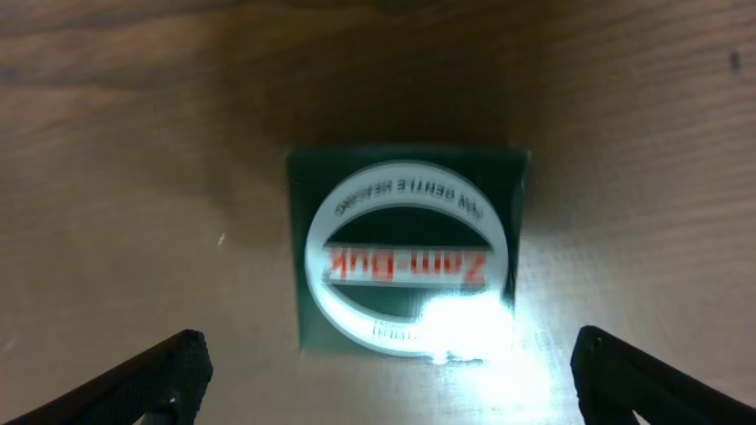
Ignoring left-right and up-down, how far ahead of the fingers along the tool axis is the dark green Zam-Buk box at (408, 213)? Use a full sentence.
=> The forward distance from the fingertips along the gripper's pointing direction to the dark green Zam-Buk box at (408, 213) is 2.0 cm.
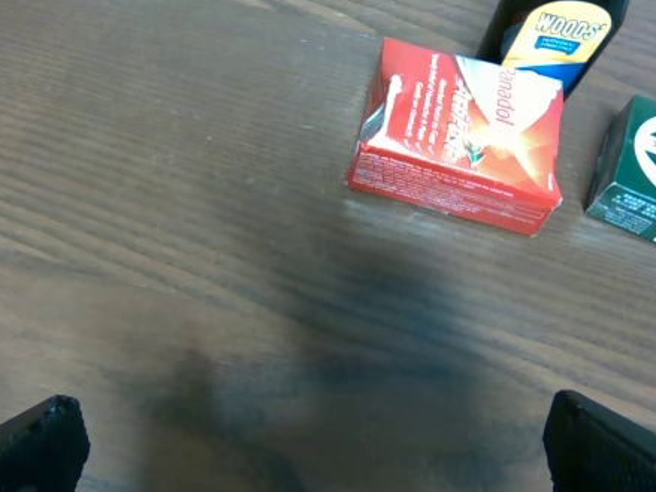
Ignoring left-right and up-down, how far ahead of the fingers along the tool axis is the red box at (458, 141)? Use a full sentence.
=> The forward distance from the fingertips along the gripper's pointing direction to the red box at (458, 141) is 12.8 cm.
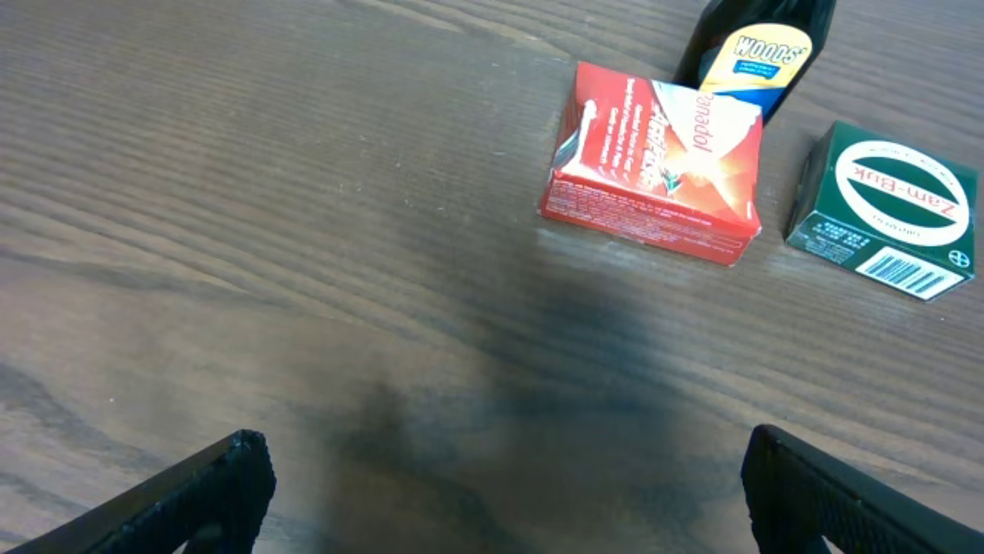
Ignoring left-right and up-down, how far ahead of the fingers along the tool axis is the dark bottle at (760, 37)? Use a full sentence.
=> The forward distance from the fingertips along the gripper's pointing direction to the dark bottle at (760, 37) is 15.4 cm.
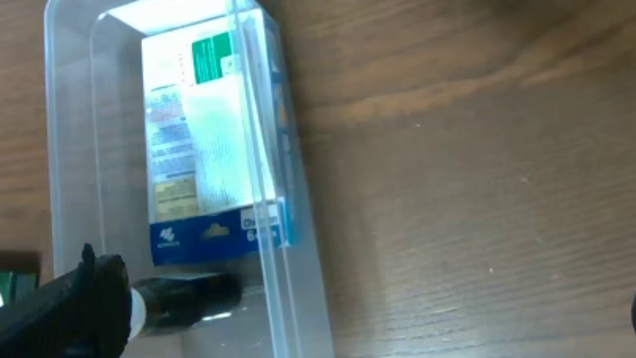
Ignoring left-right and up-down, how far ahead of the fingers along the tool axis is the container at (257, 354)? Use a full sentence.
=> The forward distance from the fingertips along the gripper's pointing direction to the container at (257, 354) is 18.1 cm.
